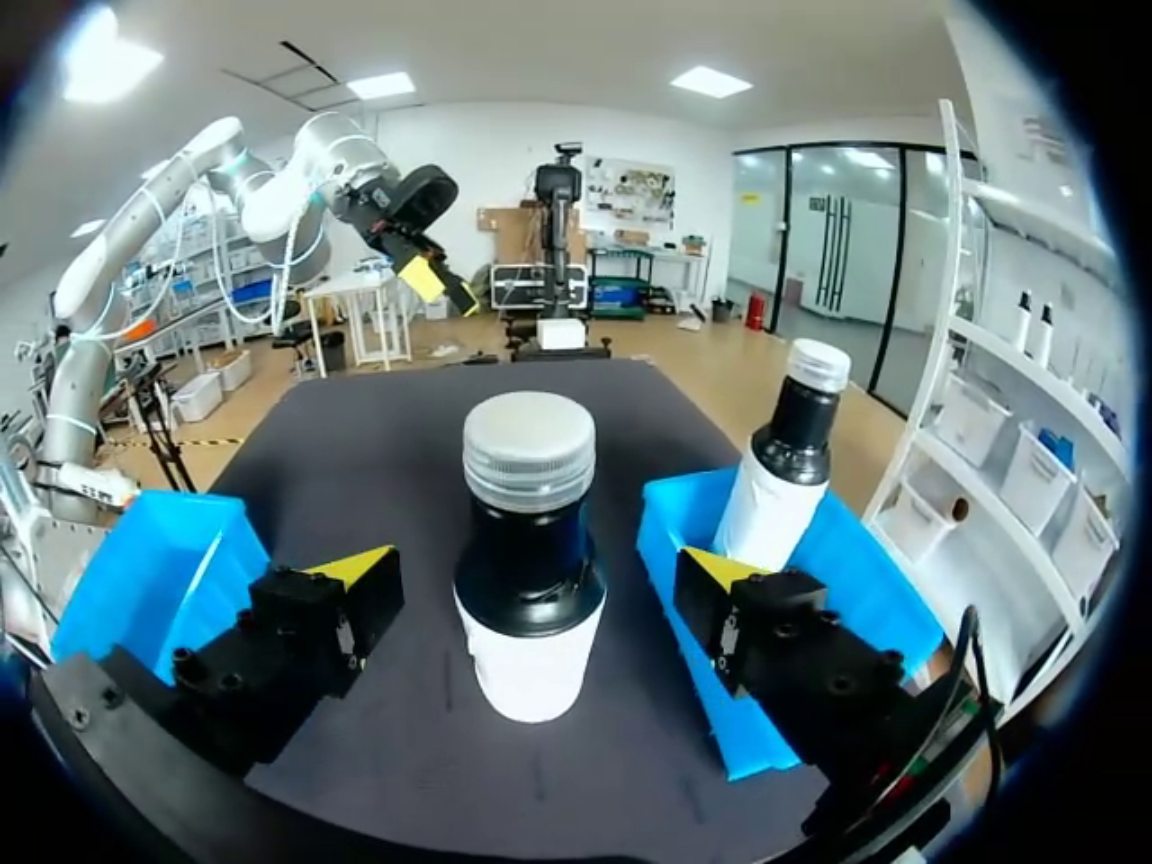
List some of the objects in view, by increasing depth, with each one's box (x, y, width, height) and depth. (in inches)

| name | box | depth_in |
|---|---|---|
| black and white bottle | [454, 391, 153, 331] | 4.7 |
| black and white bottle | [715, 338, 136, 233] | 7.6 |
| white table | [304, 270, 108, 108] | 72.2 |
| white storage bin | [214, 349, 38, 43] | 86.8 |
| cardboard box | [477, 207, 110, 58] | 141.7 |
| red fire extinguisher | [745, 292, 22, 39] | 149.3 |

